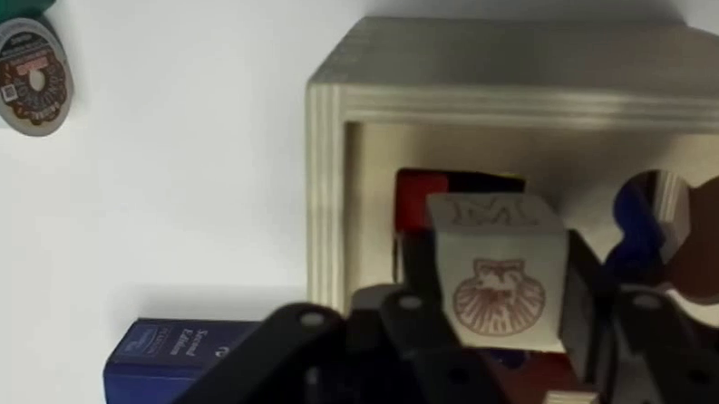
Q: I'd like the distance from the camera to the white block @ 500,291. I need it in cm. Tell me briefly.
A: Roughly 15.4 cm from the viewpoint.
Q: the camera and pixel 0,12 less than 10 cm apart? Return a boolean.
A: false
Q: Roughly how far is the white block @ 500,291 from pixel 488,18 in the actual scene in cm? Tell me briefly.
A: About 16.6 cm apart.
Q: which is nearer, pixel 587,358 or pixel 488,18
Tell me briefly.
A: The closer one is pixel 587,358.
Q: How far is it from pixel 558,33 over to pixel 109,126 in cm? Tell me briefly.
A: Somewhere around 20.8 cm.
Q: Which is the more faraway one, pixel 109,102 or pixel 558,33? Tell me briefly.
A: Pixel 109,102 is deeper.
